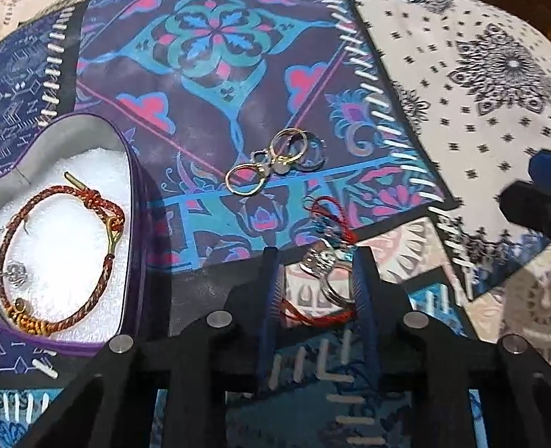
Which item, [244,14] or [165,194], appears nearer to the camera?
[165,194]

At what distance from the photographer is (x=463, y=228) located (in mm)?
158

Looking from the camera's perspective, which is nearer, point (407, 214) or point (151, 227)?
point (151, 227)

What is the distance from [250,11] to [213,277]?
17.2 cm

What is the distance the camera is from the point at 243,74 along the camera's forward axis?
0.17 m

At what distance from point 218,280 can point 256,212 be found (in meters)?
0.04

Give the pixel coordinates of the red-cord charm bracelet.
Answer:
[329,271]

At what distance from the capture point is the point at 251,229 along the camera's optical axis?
14.9cm

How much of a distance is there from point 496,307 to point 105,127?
7.94 inches

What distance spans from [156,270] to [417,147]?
159 mm

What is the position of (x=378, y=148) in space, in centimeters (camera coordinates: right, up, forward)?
(5.9, 4.3, 17.9)

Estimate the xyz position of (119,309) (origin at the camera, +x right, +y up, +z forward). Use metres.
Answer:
(-0.051, -0.029, 0.097)

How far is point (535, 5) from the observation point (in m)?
1.02

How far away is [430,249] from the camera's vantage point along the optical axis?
0.15 m

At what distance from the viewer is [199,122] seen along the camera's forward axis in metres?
0.17

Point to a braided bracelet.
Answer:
(54, 252)

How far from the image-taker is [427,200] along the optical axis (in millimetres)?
161

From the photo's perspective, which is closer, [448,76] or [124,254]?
[124,254]

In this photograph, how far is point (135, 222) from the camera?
0.357 ft
